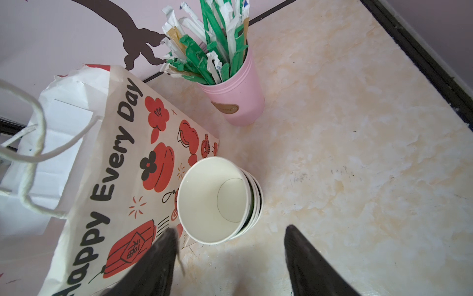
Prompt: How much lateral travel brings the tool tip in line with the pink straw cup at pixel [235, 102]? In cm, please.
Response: Right 1.4 centimeters

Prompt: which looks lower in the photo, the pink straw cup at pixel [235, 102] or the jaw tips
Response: The jaw tips

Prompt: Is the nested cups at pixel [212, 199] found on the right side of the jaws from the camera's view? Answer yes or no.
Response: No

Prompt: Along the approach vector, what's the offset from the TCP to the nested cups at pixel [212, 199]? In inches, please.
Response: 5.2 inches

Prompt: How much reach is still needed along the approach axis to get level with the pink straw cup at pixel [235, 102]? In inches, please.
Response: 9.1 inches

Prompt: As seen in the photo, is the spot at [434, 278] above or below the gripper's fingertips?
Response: Below

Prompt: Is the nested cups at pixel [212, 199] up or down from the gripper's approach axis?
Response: Down

